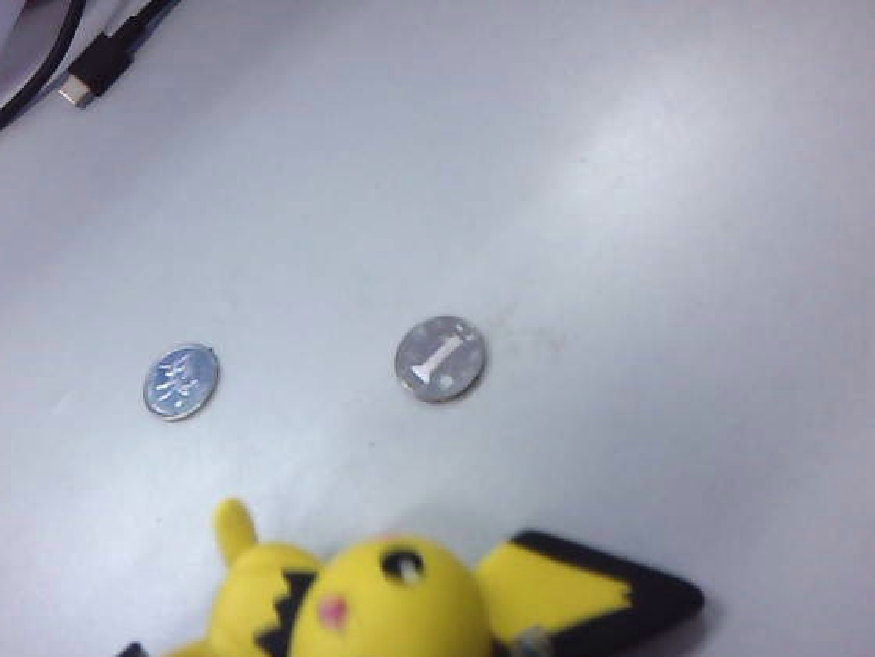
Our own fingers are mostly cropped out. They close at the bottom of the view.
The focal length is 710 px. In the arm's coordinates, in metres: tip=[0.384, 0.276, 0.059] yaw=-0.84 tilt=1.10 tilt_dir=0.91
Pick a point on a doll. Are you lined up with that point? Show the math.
Doll: at (374, 646)
Where the gripper would land if lowered straight down: (335, 655)
Offset right in the picture: about 0.006 m
Offset up in the picture: about 0.002 m
Picture right, in the arm's axes = (cos(yaw), sin(yaw)) = (cos(-0.84), sin(-0.84)) = (0.667, -0.745)
Picture up, in the arm's axes = (-sin(yaw), cos(yaw)) = (0.745, 0.667)
Move = offset right * picture right + offset up * picture up = 0.006 * (0.667, -0.745) + 0.002 * (0.745, 0.667) = (0.005, -0.003) m
New position = tip + move = (0.384, 0.276) + (0.005, -0.003) = (0.389, 0.273) m
Length of the move = sqrt(0.005^2 + (-0.003)^2) = 0.006 m
Lined up (within 0.02 m)? 0.006 < 0.02, so yes
